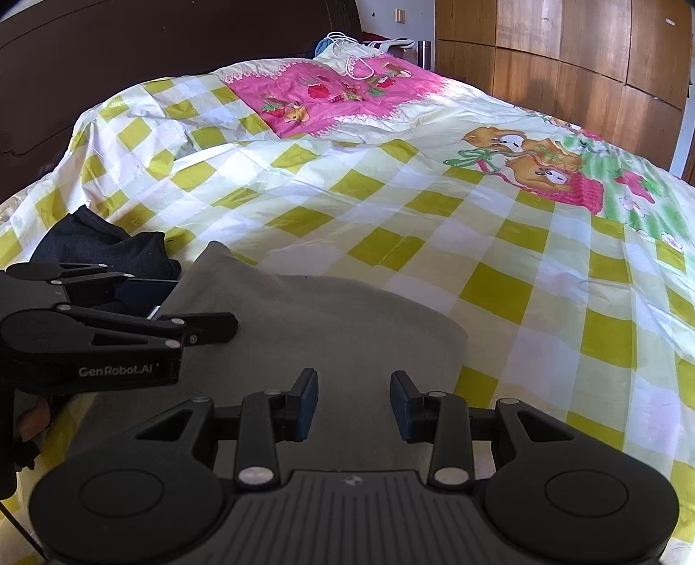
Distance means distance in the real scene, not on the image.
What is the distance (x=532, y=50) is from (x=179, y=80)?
1.898 metres

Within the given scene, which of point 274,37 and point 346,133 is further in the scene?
point 274,37

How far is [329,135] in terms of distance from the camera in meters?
0.570

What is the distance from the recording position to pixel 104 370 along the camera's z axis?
0.314 feet

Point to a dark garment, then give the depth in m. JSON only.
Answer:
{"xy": [105, 249], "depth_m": 0.275}

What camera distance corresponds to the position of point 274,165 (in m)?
0.453

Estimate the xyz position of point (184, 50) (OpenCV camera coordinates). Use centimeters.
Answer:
(-45.1, -64.6, 67.3)

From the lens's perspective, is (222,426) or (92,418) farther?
(92,418)

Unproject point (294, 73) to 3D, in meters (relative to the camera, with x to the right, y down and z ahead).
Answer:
(-0.133, -0.516, 0.702)

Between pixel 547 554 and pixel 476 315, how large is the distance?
8.53 inches

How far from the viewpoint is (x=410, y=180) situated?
0.423 meters

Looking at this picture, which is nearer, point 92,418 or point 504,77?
point 92,418

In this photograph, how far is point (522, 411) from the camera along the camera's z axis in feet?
0.249

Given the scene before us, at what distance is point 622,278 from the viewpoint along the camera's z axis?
0.256 metres

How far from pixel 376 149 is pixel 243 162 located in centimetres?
19.4

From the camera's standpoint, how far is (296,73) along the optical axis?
0.705 meters

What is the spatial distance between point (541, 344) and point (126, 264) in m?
0.368

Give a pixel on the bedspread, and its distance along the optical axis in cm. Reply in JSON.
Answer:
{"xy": [440, 213], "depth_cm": 35.2}

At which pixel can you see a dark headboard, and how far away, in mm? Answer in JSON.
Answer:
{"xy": [172, 43], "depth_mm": 638}

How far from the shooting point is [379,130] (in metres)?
0.598
